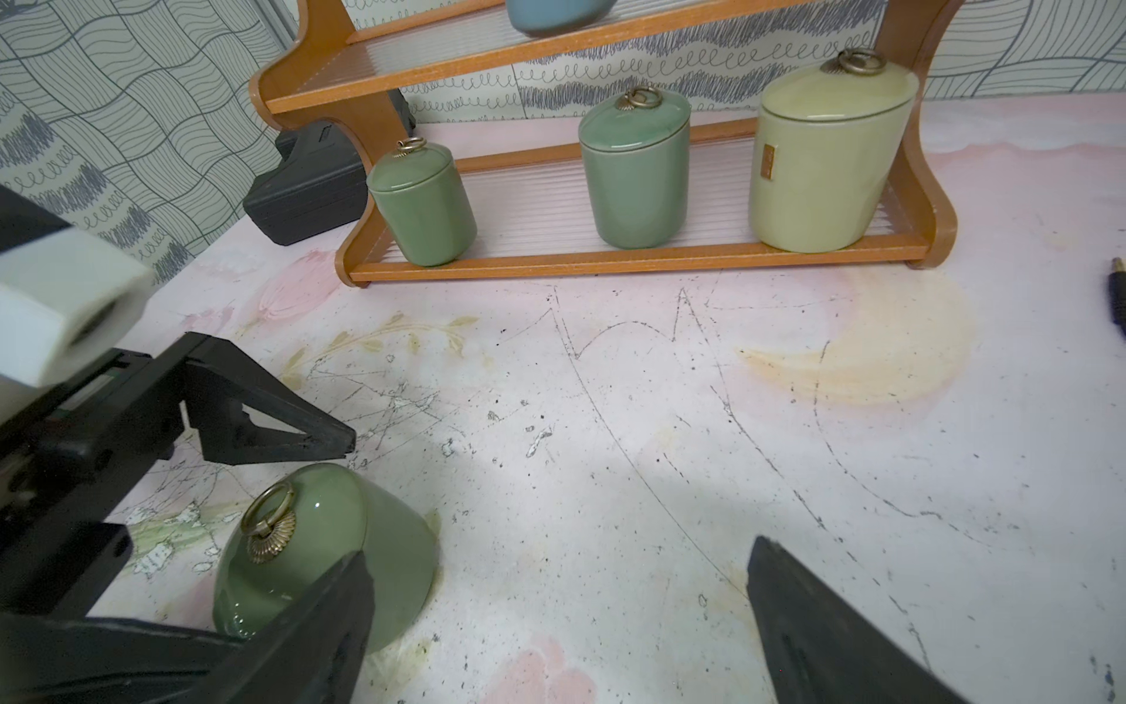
**Question:** What's the depth of the pale yellow canister at [834, 113] in this frame? Use a full sentence.
**Answer:** The depth of the pale yellow canister at [834, 113] is 0.216 m.

**Question:** the green canister at [635, 128] how wide
Use a full sentence.
**Answer:** To fit around the green canister at [635, 128], the fingers should spread 0.076 m.

**Question:** What's the camera's distance to the small brown tag? Use a full sentence.
**Answer:** The camera is separated from the small brown tag by 0.247 m.

